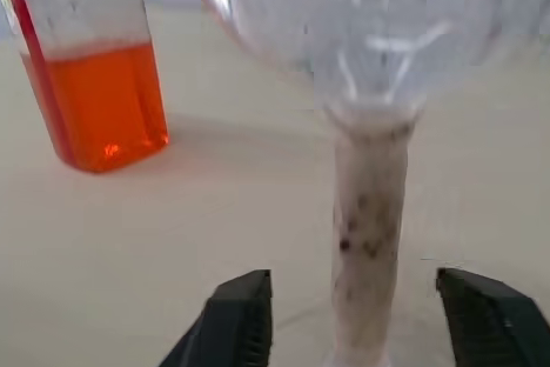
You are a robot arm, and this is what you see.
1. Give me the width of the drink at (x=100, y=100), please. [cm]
5.8 centimeters
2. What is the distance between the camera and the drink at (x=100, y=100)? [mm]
231 millimeters
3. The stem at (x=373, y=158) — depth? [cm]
7.8 centimeters
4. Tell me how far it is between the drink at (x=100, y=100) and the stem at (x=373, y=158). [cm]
20.0 centimeters
